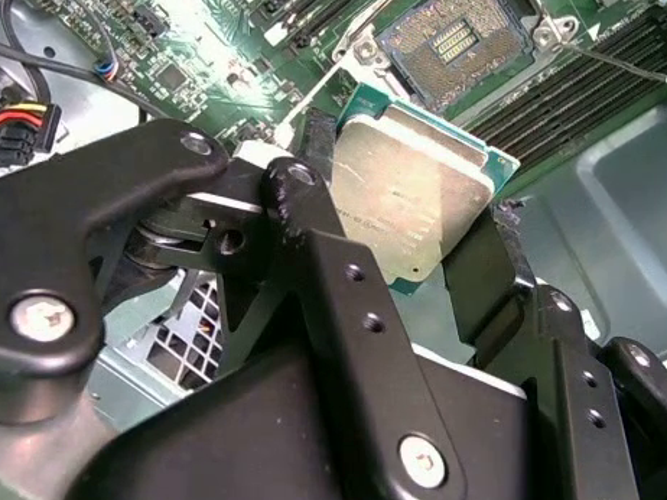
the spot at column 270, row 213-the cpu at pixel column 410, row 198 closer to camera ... the spot at column 270, row 213
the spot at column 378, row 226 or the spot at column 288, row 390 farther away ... the spot at column 378, row 226
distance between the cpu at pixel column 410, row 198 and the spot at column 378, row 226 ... 11 millimeters
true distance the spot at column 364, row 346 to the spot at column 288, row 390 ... 11 millimeters
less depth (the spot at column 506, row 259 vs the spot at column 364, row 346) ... the spot at column 364, row 346
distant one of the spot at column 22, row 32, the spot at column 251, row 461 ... the spot at column 22, row 32
